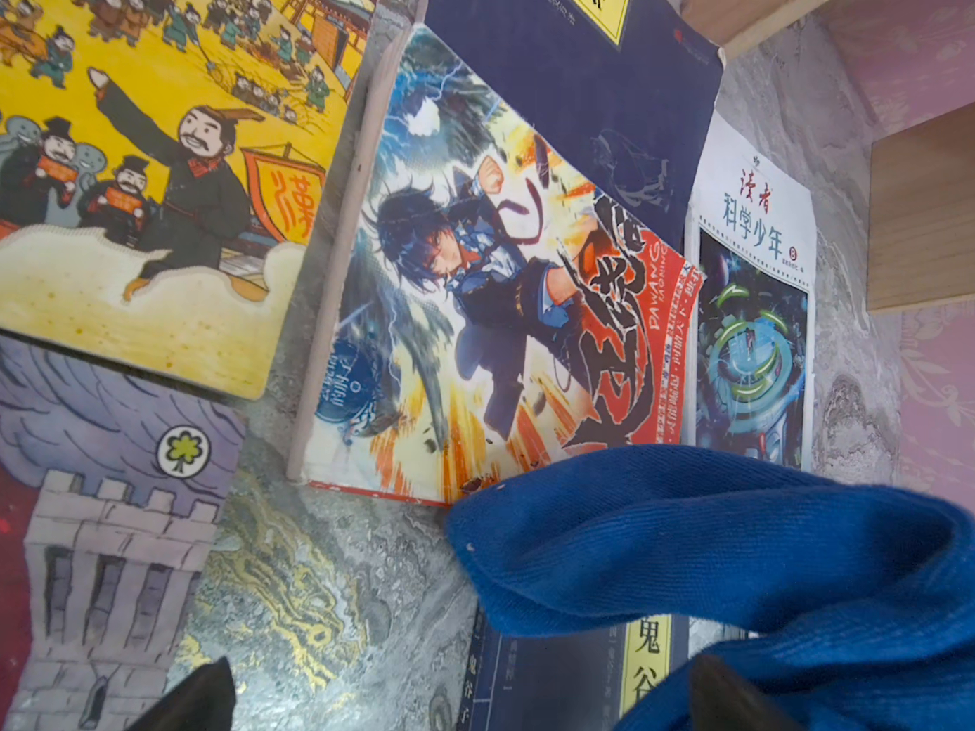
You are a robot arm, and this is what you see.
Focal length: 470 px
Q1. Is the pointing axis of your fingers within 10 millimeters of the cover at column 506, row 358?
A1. Nope.

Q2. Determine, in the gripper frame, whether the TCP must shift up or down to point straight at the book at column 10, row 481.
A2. Move up.

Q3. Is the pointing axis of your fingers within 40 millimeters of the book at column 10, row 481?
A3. Nope.

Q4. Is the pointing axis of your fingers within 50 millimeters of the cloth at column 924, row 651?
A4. Nope.

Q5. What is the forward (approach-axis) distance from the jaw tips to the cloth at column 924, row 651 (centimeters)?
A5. Around 1.2 centimeters forward.

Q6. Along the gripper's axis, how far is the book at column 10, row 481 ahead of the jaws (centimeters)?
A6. Approximately 3.0 centimeters.

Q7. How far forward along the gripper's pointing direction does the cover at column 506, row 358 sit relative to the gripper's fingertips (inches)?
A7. Something like 4.7 inches.

